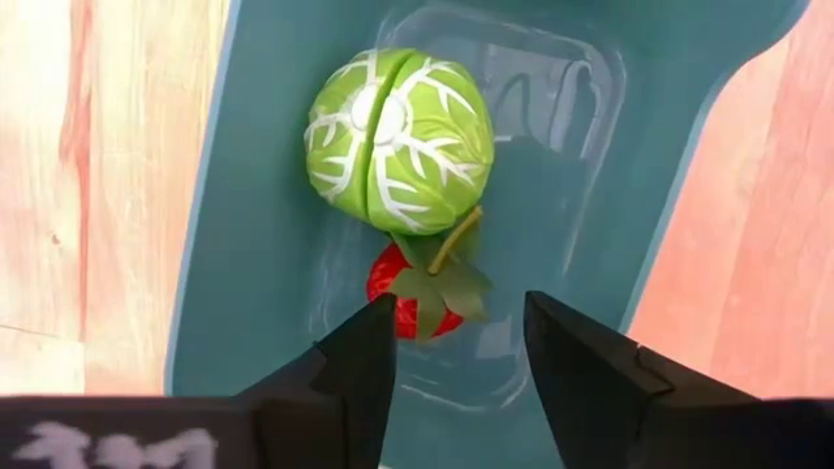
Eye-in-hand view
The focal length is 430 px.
1. How far must the jaws travel forward to reach the level of the light-green ball at column 396, row 137?
5 mm.
2. Where is the red strawberry at column 409, row 305 left-right relative to the gripper fingers, and how far?
13 mm left.
3. Going by the picture from the wrist, should the gripper shift up or shift down to point at the light-green ball at column 396, row 137?
(A) down
(B) up
(B)
4. Guess how far the red strawberry at column 409, row 305 is from the lens.
(A) 40 mm
(B) 122 mm
(C) 70 mm
(B)
